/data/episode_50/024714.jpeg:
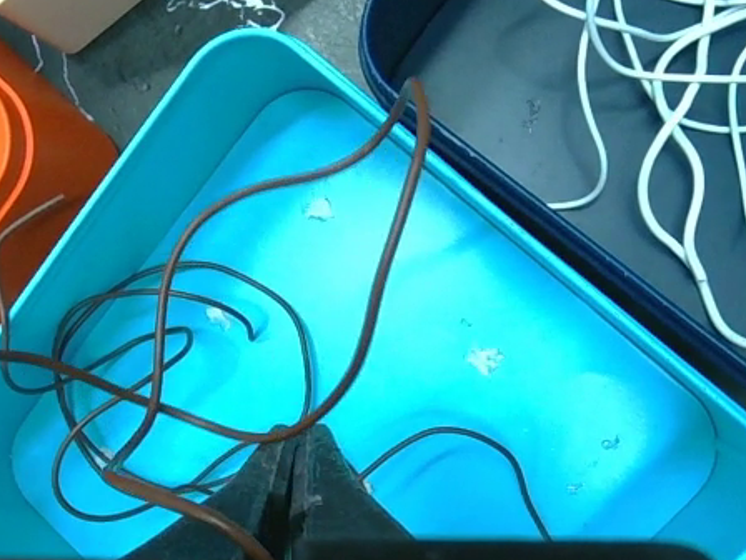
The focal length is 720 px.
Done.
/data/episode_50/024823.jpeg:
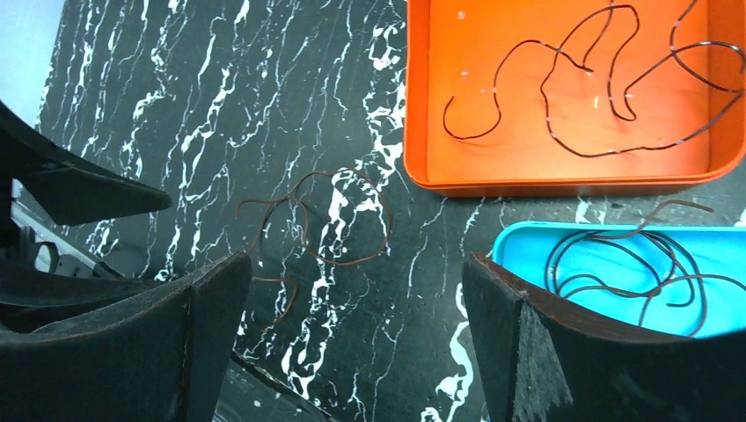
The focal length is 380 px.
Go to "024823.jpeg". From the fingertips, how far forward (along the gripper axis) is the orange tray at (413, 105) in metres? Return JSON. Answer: {"result_m": 0.156}
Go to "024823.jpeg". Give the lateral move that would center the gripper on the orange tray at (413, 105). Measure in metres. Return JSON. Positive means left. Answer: {"left_m": -0.039}
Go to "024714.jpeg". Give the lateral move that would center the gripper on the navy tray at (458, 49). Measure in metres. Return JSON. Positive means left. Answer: {"left_m": -0.049}
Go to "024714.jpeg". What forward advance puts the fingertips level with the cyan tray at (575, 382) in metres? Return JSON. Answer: {"result_m": 0.053}
